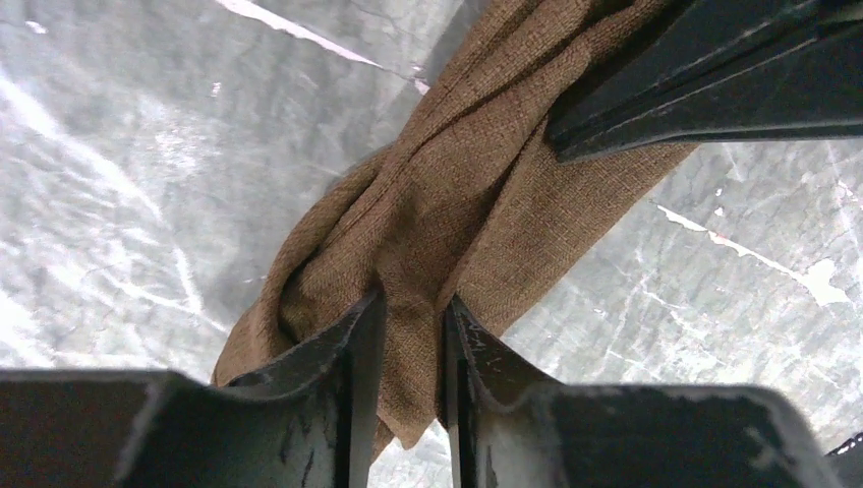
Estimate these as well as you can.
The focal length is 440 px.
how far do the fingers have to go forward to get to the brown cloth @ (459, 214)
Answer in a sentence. Along the gripper's pointing direction, the brown cloth @ (459, 214) lies ahead of the fingertips by 1.5 centimeters.
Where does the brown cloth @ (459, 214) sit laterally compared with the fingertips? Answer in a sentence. Measured sideways from the fingers, the position of the brown cloth @ (459, 214) is 1.5 centimeters to the right.
